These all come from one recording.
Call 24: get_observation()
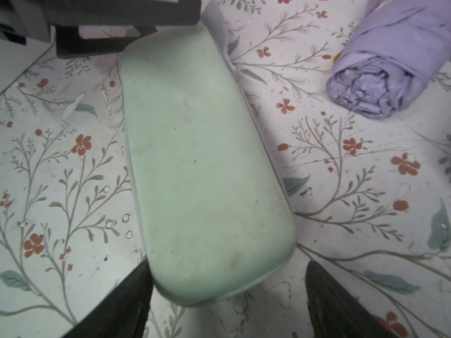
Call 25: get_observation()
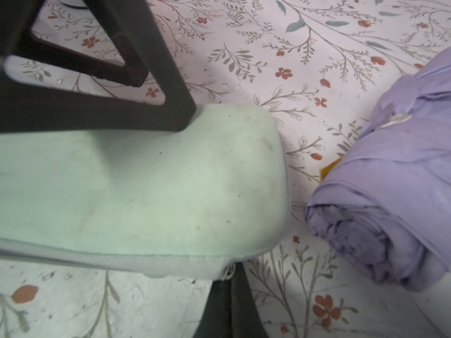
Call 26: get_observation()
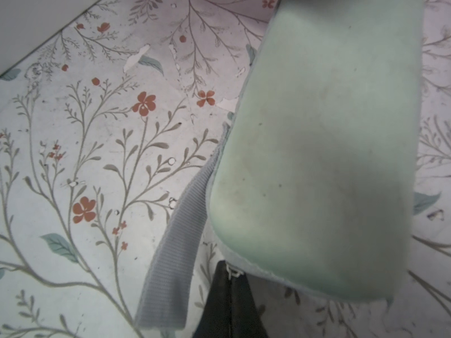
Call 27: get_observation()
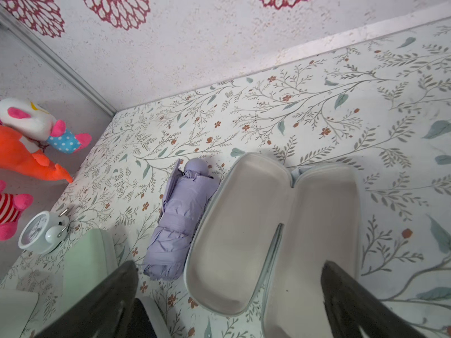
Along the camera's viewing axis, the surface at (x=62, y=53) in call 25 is 4.1 inches out.
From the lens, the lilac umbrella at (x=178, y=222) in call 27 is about 10.5 inches away.
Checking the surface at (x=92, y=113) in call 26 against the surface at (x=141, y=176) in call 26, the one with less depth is the surface at (x=141, y=176) in call 26.
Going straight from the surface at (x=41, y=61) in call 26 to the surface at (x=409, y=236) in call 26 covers 11.6 inches.
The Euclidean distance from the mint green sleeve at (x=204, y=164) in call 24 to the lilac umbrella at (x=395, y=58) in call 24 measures 5.1 inches.
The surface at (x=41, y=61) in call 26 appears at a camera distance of 6.7 inches.
